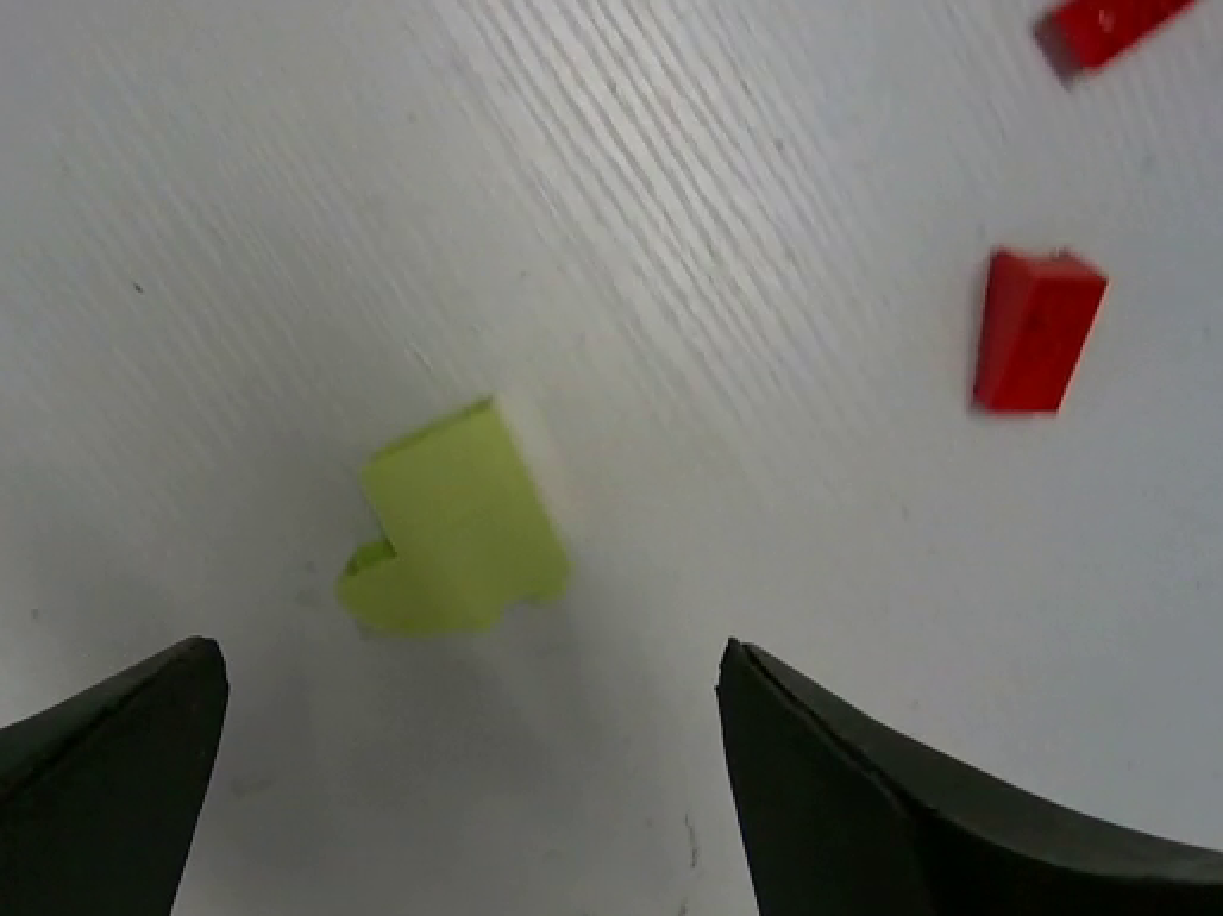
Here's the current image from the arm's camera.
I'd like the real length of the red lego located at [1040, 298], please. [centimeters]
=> 3 cm.
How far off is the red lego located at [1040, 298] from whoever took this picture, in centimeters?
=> 20 cm.
